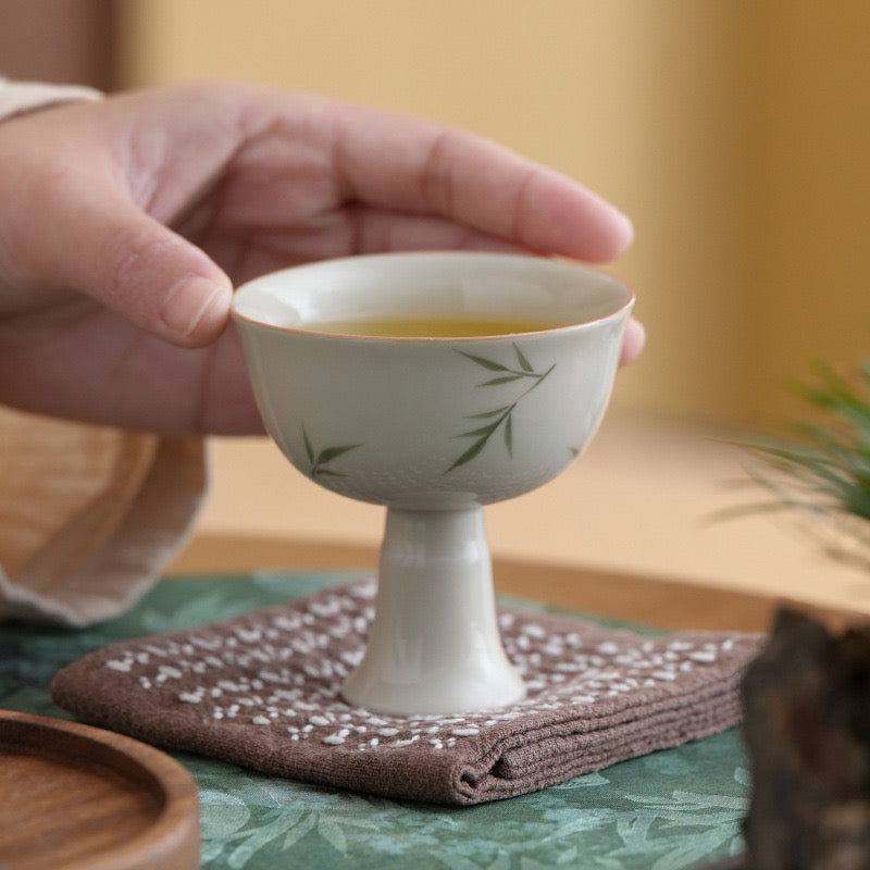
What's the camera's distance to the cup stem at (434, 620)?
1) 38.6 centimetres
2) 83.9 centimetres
1

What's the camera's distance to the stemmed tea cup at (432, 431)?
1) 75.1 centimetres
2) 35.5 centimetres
2

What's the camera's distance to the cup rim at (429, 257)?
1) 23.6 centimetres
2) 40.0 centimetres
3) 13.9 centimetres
2

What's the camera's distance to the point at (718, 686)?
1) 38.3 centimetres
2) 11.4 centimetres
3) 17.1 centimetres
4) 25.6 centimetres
1

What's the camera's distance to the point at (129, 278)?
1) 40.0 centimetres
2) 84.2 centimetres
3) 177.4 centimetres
1

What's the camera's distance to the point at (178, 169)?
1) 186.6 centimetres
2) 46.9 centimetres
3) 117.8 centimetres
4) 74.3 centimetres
2

